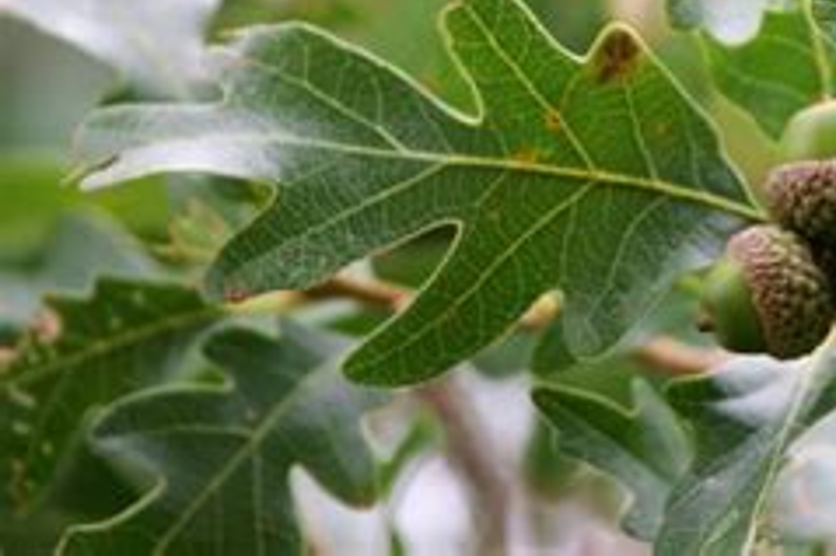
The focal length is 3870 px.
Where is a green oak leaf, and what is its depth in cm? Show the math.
Pixel: (424, 169)
Edges: (82, 141), (753, 211)
Size in pixels = sqrt((753 - 82)^2 + (211 - 141)^2) = 675 px
Physical size: about 8.2 cm
Distance from the camera = focal length * physical size / size in pixels = 3870 * 8.2 / 675 = 47.0 cm
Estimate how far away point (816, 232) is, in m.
0.475
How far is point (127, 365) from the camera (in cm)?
51.5
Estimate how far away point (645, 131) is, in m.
0.479
